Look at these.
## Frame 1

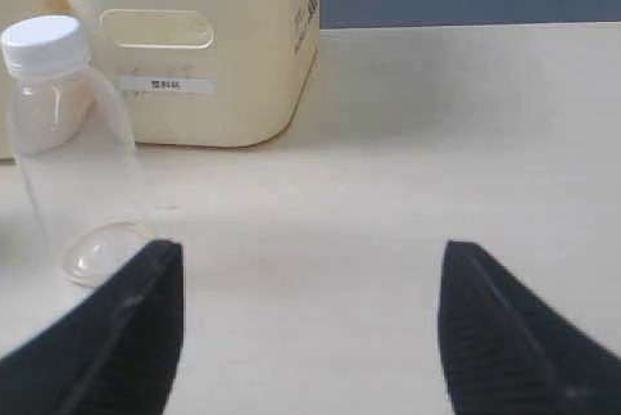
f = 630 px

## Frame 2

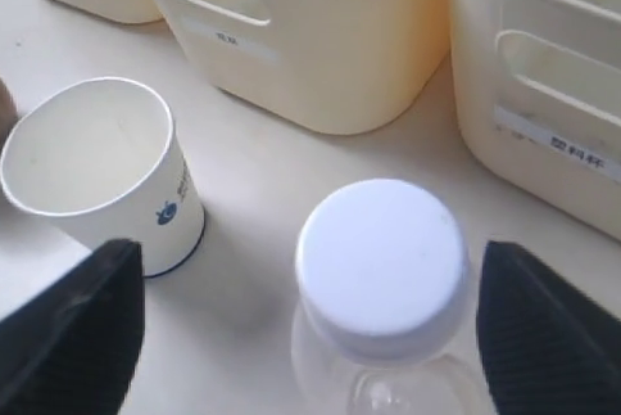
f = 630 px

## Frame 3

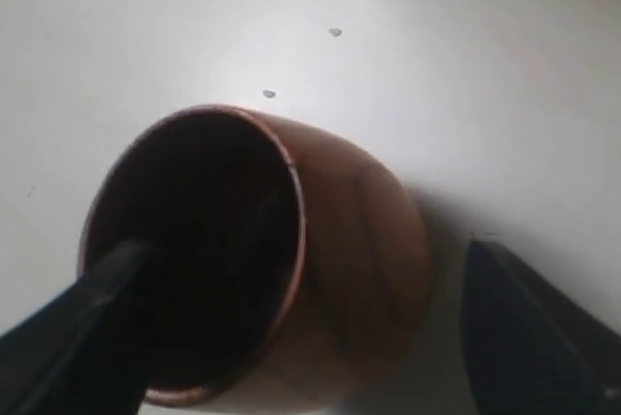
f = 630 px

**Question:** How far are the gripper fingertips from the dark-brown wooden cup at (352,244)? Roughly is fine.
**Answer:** 21 mm.

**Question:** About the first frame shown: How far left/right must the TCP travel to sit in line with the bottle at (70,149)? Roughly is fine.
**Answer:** 125 mm to the left.

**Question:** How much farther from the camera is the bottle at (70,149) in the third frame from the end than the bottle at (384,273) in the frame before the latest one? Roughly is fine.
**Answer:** 192 mm.

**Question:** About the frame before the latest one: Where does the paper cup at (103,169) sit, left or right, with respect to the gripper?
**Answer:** Left.

